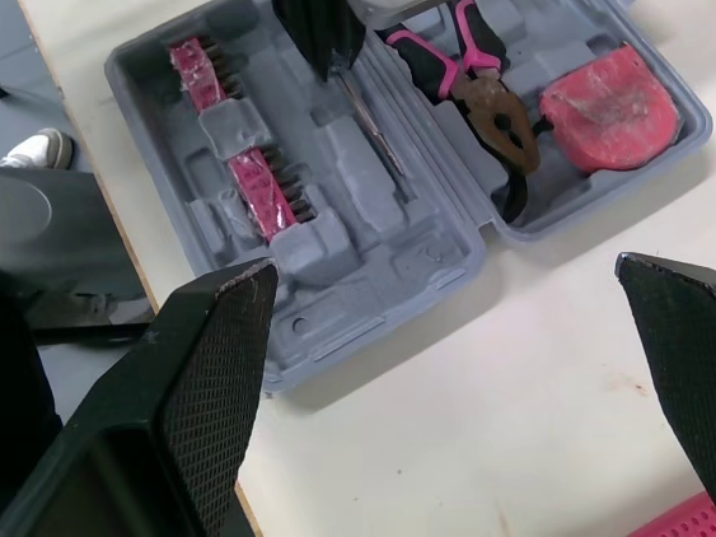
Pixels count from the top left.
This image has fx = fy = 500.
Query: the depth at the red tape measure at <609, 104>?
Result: The red tape measure at <609, 104> sits about 23.7 centimetres away.
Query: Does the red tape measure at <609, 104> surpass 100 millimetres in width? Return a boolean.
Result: False
